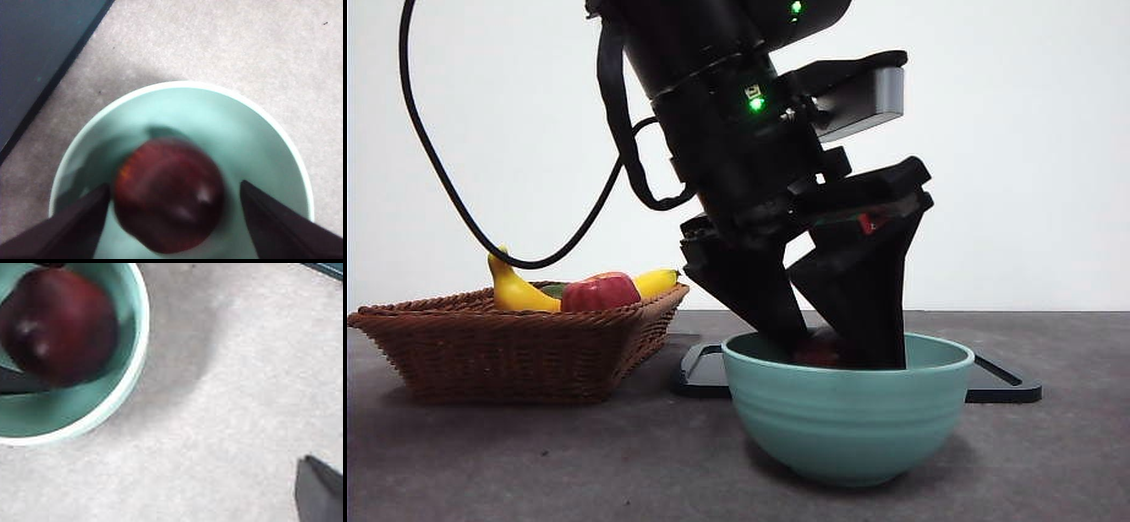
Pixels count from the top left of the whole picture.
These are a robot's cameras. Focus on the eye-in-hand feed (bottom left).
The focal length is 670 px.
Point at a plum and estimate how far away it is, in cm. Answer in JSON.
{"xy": [57, 325], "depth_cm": 32.1}
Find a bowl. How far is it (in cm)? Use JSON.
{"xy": [127, 358], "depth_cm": 34.4}
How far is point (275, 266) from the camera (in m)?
0.368
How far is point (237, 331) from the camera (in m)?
0.360
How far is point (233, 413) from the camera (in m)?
0.345
